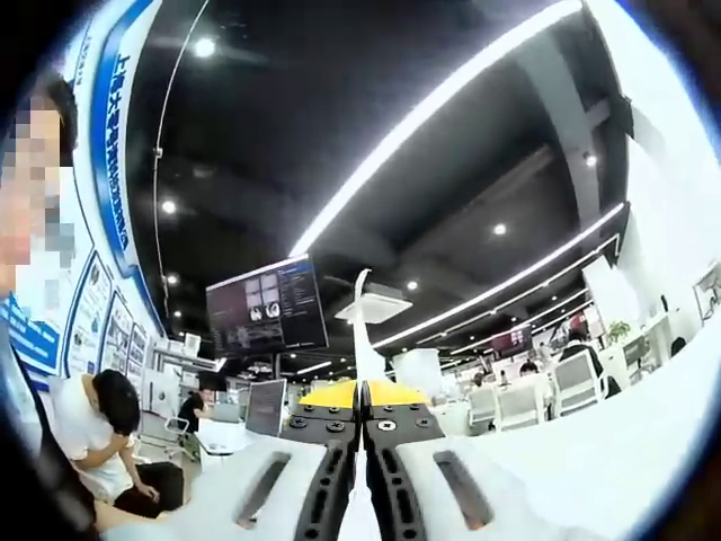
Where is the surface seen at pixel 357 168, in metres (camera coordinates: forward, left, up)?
(1.698, 0.026, 0.808)

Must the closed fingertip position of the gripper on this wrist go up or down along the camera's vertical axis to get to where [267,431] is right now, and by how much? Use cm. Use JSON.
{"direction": "down", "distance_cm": 50.1}

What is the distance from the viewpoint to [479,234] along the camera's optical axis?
308.1 cm

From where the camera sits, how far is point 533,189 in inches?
92.66

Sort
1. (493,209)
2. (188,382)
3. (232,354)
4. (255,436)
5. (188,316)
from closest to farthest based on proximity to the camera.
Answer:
(255,436) → (232,354) → (493,209) → (188,382) → (188,316)

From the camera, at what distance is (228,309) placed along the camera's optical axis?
0.936 metres

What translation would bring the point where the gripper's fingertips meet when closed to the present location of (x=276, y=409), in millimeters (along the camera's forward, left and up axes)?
(552, 300, -410)

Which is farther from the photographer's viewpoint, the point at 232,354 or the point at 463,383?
the point at 463,383

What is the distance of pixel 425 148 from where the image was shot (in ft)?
6.673

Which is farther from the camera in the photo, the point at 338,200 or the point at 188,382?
the point at 188,382

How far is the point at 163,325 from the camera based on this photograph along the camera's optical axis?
12.929 ft

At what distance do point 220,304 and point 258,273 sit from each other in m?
0.271

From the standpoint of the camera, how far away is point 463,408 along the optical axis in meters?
3.036

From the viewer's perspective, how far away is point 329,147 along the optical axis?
2.001 metres

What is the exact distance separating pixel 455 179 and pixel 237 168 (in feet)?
7.671

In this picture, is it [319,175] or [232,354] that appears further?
[319,175]

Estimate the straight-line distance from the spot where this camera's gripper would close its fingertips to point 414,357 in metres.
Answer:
5.516

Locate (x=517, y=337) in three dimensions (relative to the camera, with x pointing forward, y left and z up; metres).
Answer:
(2.553, -2.061, -0.839)

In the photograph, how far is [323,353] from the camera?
4.944 metres

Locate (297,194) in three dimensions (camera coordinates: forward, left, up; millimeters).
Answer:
(2398, 679, 855)

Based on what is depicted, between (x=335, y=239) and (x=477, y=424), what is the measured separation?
3540 mm

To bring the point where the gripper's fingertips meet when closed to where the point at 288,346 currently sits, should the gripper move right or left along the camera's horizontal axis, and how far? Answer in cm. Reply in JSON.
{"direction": "left", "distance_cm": 28.3}

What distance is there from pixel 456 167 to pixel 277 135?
183.8 cm

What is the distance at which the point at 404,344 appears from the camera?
5.379 meters

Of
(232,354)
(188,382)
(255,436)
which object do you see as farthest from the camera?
(188,382)

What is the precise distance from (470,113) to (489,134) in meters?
0.340

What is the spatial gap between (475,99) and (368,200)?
159.6 cm
